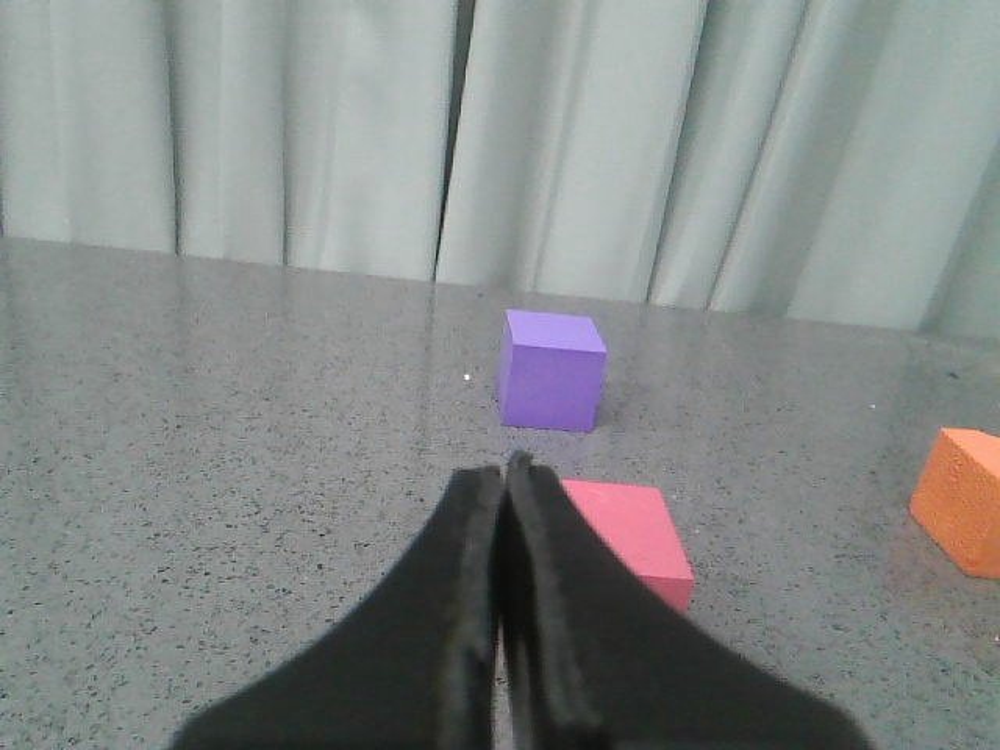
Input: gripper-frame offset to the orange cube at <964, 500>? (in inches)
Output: right 10.2 inches, down 6.3 inches, forward 10.6 inches
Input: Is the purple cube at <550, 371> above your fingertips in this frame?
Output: yes
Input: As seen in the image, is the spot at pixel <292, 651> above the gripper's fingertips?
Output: no
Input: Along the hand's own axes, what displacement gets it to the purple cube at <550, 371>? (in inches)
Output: right 1.5 inches, down 4.6 inches, forward 14.1 inches
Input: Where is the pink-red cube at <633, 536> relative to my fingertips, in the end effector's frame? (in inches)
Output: right 2.3 inches, down 4.5 inches, forward 6.8 inches
